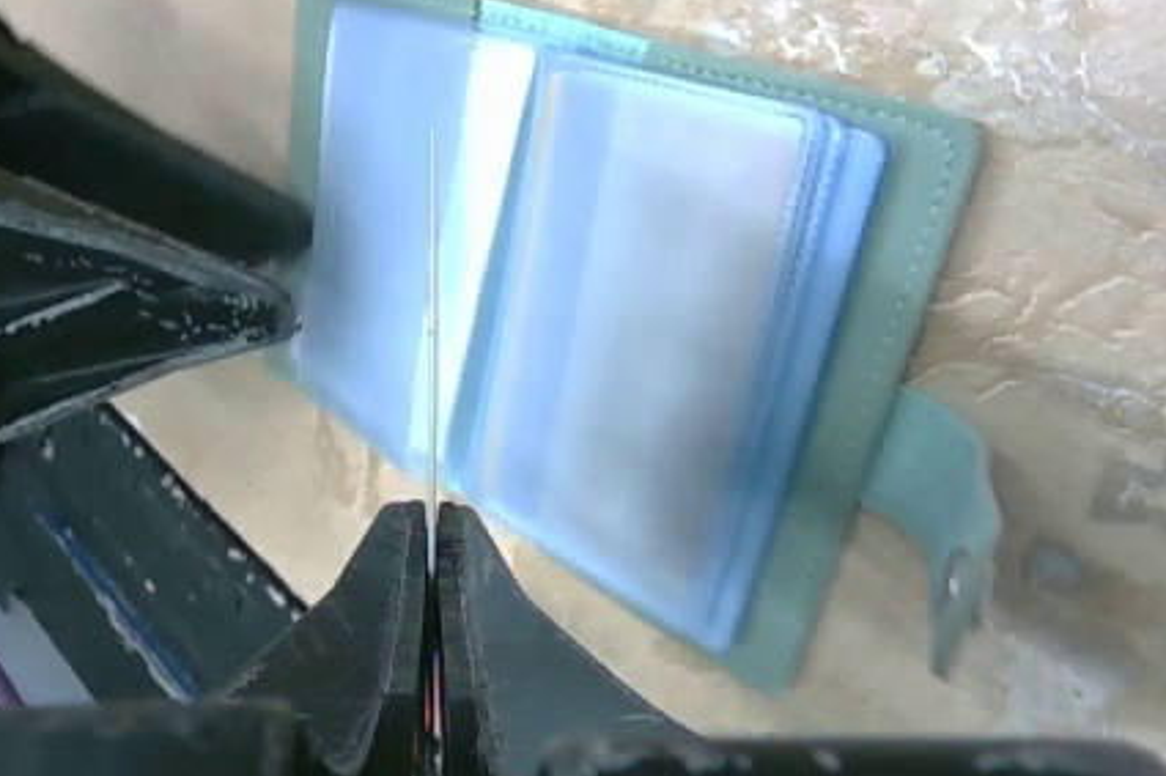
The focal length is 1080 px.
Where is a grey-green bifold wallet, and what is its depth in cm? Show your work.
Position in the image: (676, 250)
Edges: (570, 567), (701, 54)
Span in pixels = √((701 - 570)² + (567 - 54)²) = 529 px
True span ≈ 9.8 cm
Depth = focal length · true span / span in pixels = 1080 · 9.8 / 529 = 20.0 cm
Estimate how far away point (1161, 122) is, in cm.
13.9
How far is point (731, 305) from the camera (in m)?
0.183
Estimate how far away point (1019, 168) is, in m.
0.152
